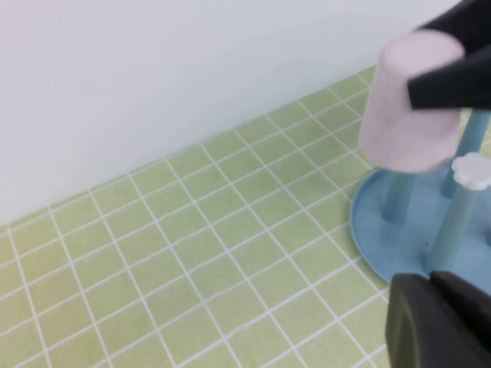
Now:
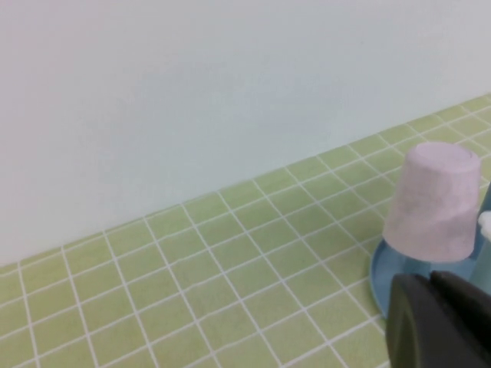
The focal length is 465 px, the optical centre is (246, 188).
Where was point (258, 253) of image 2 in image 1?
[243, 204]
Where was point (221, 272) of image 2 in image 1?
[208, 225]
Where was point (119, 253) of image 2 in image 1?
[106, 210]
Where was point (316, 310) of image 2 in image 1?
[299, 256]
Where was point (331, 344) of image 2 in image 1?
[313, 287]
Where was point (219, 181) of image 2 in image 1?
[201, 133]
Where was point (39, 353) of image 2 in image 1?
[38, 311]
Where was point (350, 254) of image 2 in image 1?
[332, 199]
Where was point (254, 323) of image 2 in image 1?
[241, 271]
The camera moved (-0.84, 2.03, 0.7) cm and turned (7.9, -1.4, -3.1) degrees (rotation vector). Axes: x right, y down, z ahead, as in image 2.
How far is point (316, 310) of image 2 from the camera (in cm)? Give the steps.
Match in image 1: (299, 256)
Lens distortion: small
Corrected for the turn = (299, 256) rotated by (-7.9, 1.4, 3.1) degrees = (307, 327)
Parallax in y = 327 - 310 = 17 px
Pixels from centre = 327 - 188 = 139 px
Depth = (focal length · move down - pixels from centre · move ahead) / parallax = (465 · 2.03 - 139 · 0.7) / 17 = (943.95 - 97.3) / 17 = 846.65 / 17 = 49.8 cm
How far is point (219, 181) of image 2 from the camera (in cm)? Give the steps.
Match in image 1: (201, 133)
Lens distortion: small
Corrected for the turn = (201, 133) rotated by (-7.9, 1.4, 3.1) degrees = (214, 195)
Parallax in y = 195 - 181 = 14 px
Pixels from centre = 195 - 188 = 7 px
Depth = (focal length · move down - pixels from centre · move ahead) / parallax = (465 · 2.03 - 7 · 0.7) / 14 = (943.95 - 4.9) / 14 = 939.05 / 14 = 67.1 cm
